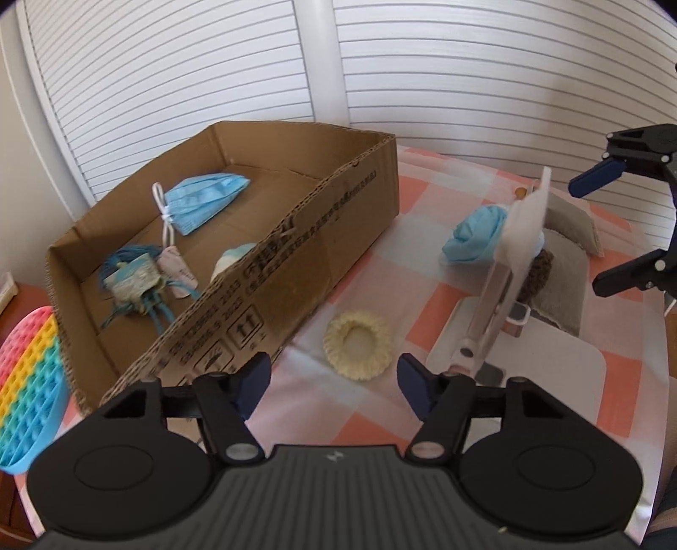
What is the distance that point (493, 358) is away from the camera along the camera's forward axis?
0.166 m

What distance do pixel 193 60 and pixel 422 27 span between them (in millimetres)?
369

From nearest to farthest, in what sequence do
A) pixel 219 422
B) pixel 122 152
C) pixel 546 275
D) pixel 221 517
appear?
1. pixel 221 517
2. pixel 219 422
3. pixel 546 275
4. pixel 122 152

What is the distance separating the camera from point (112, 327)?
20.9 centimetres

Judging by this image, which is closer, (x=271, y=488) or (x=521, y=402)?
(x=271, y=488)

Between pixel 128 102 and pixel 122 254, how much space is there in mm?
452

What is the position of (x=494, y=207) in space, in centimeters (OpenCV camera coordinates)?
(9.9, -4.7, 17.2)

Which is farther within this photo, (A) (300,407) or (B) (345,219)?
(B) (345,219)

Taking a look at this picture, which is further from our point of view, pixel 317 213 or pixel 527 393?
pixel 317 213

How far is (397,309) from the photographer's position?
0.685 feet

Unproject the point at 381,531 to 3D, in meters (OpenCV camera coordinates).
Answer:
(0.007, 0.038, 0.037)

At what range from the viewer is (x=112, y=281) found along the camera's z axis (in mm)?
209

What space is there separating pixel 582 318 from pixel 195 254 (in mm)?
307

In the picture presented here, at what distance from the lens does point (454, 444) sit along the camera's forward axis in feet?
0.201

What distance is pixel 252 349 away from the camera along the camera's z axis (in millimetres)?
169

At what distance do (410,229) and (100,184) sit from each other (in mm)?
825

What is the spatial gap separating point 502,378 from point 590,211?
0.791 feet

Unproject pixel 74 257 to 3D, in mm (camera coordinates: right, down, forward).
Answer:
(-274, -29, 248)

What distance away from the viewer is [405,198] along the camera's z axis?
28.5 cm

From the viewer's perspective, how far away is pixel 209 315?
13.3cm

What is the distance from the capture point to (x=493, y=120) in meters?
0.360

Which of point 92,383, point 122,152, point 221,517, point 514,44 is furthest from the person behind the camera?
point 122,152

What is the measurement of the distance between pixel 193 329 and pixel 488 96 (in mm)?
440
